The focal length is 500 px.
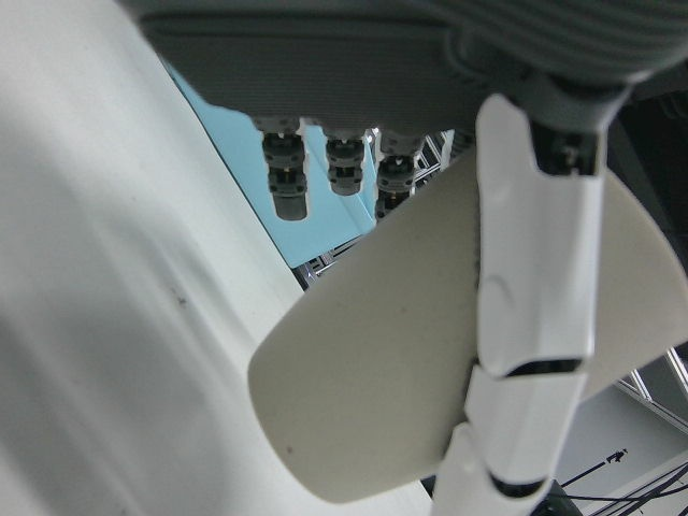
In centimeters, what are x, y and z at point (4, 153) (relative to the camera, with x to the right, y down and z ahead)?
(-11.0, -3.3, 16.0)

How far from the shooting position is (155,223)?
247 millimetres

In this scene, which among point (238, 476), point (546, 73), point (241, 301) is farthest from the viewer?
point (241, 301)

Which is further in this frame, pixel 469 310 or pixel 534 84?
pixel 469 310

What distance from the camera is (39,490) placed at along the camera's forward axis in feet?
0.342

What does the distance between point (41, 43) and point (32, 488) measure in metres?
0.216

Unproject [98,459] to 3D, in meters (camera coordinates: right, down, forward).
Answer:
(-0.062, 0.051, 0.125)

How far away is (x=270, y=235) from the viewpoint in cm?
53.1

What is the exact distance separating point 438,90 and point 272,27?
0.031 m

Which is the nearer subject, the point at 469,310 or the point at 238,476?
the point at 469,310

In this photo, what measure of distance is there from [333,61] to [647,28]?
0.147 feet

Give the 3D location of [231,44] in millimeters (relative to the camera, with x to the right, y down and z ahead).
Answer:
(-18, -34, 81)

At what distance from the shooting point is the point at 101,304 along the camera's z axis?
0.539ft

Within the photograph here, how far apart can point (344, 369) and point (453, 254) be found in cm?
3.6

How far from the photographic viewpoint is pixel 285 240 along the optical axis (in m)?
0.531

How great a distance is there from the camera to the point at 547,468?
0.314 feet

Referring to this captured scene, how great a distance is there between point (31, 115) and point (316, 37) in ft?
0.535

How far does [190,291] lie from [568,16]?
0.694 ft

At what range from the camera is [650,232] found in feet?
0.314

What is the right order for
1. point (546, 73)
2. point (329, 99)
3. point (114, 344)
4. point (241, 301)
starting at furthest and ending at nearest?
point (241, 301) > point (114, 344) > point (329, 99) > point (546, 73)

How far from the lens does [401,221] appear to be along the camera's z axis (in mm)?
114

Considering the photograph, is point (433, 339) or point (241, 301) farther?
point (241, 301)

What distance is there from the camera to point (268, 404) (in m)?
0.127
